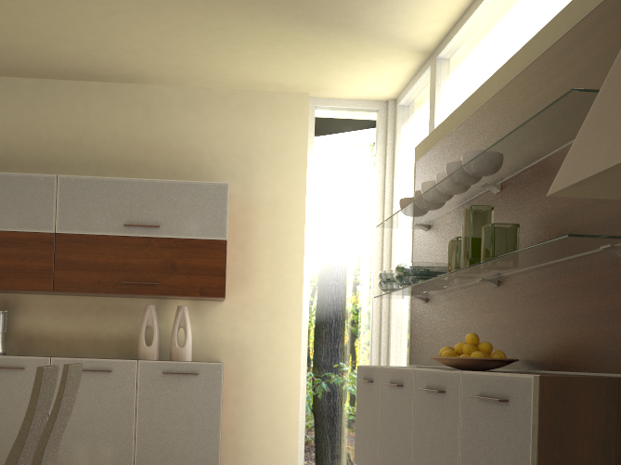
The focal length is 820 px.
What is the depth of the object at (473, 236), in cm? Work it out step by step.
Edge pixels: (478, 205), (475, 264)
Physical size ≈ 23.9 cm
Apparent size = √((478 - 475)² + (264 - 205)²) = 59 px
Distance from the camera = focal length · physical size / apparent size = 820 · 23.9 / 59 = 332.2 cm
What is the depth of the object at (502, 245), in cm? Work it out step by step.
Edge pixels: (496, 223), (496, 258)
Physical size ≈ 13.2 cm
Apparent size = 258 - 223 = 35 px
Distance from the camera = focal length · physical size / apparent size = 820 · 13.2 / 35 = 309.3 cm
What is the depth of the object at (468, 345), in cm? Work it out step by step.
Edge pixels: (439, 353), (505, 355)
Physical size ≈ 26.3 cm
Apparent size = √((505 - 439)² + (355 - 353)²) = 66 px
Distance from the camera = focal length · physical size / apparent size = 820 · 26.3 / 66 = 326.8 cm
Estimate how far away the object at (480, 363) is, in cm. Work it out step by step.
Edge pixels: (431, 357), (513, 362)
Physical size ≈ 32.3 cm
Apparent size = √((513 - 431)² + (362 - 357)²) = 82 px
Distance from the camera = focal length · physical size / apparent size = 820 · 32.3 / 82 = 323.0 cm
